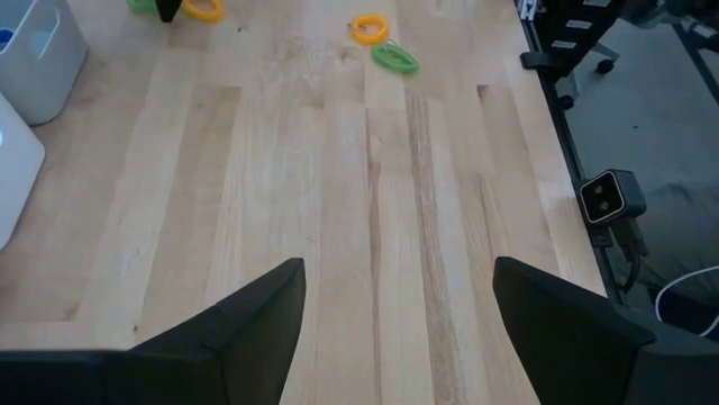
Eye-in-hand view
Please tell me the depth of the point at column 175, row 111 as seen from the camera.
Around 0.372 m.
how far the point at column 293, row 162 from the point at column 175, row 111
Around 0.134 m.
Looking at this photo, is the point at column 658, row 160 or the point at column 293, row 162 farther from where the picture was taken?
The point at column 658, row 160.
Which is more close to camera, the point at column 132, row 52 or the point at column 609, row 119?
The point at column 132, row 52.
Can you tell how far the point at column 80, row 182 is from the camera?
Around 0.325 m.
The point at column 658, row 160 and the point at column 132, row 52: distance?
Around 1.973 m.
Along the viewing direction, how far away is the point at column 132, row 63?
Around 0.391 m.
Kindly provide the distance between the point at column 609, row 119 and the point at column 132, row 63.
Around 1.902 m.
